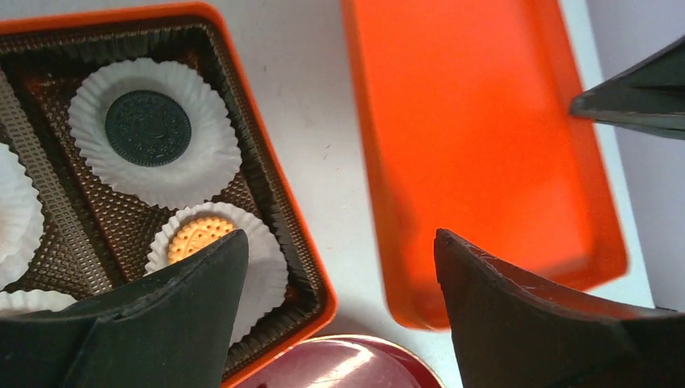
Does the orange plastic lid fall inside the left half of the frame? No.
Would the NumPy slice img[:, img.shape[1] // 2:] include the tan cookie? No.
Were the tan cookie moved across to the gripper's other side, would it appear left of the gripper in the image? No.
Which way must the camera pan, right or left, for the orange plastic lid to leave the frame without ever passing the middle? Left.
If you index the photo as a matrix with rows counted from the top, does the tan cookie sit in an earlier row than the orange plastic lid? No.
